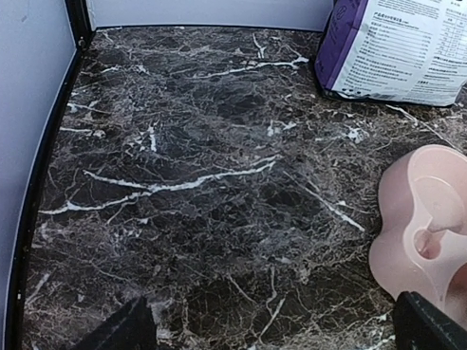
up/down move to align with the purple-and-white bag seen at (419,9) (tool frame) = 0.10 meters up.
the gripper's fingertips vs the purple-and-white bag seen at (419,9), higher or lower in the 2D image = Lower.
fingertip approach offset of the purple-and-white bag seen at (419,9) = 0.32 meters.
